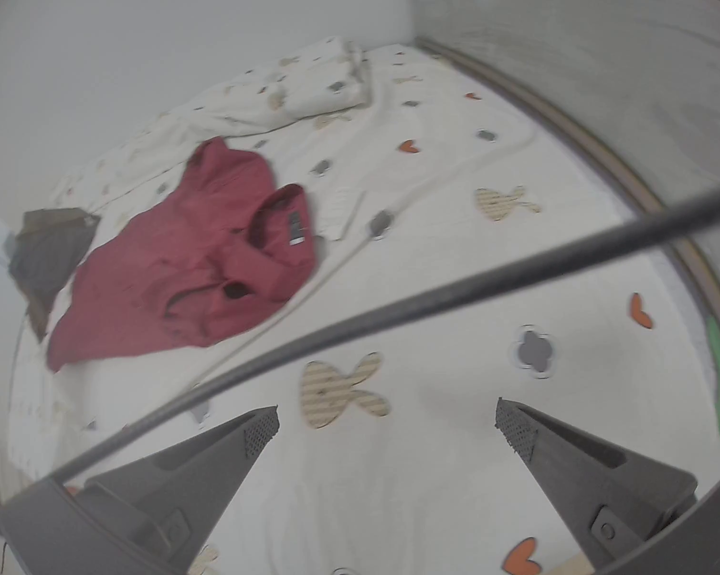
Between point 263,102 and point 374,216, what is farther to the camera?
point 263,102

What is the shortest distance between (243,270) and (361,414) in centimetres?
18.8

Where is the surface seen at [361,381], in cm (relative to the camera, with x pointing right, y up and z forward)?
(0.0, -8.2, 20.8)

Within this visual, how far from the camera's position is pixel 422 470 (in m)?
0.162

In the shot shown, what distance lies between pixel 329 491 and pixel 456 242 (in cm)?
26.9

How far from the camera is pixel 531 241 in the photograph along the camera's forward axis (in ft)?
0.773

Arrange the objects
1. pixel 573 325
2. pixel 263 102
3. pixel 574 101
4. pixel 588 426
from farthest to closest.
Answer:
pixel 263 102 → pixel 574 101 → pixel 573 325 → pixel 588 426

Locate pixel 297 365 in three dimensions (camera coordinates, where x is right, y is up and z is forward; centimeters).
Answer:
(-6.0, -7.3, 22.7)

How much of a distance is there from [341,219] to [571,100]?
475 mm

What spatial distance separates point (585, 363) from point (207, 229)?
0.492 m

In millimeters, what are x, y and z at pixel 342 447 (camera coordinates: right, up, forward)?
(-17, -132, 184)

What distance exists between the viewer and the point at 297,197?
0.319 meters

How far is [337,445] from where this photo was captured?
186 mm

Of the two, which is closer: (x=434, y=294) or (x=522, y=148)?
(x=434, y=294)

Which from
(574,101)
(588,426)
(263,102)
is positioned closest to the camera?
(588,426)

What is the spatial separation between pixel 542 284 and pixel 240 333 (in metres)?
0.318

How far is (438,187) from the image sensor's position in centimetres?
30.1

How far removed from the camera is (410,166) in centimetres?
33.1

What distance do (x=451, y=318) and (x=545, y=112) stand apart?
476mm

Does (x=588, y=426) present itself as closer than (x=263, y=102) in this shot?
Yes

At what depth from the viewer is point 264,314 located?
245 mm

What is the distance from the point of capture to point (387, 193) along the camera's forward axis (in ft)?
1.019

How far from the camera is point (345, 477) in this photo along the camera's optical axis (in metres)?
0.172
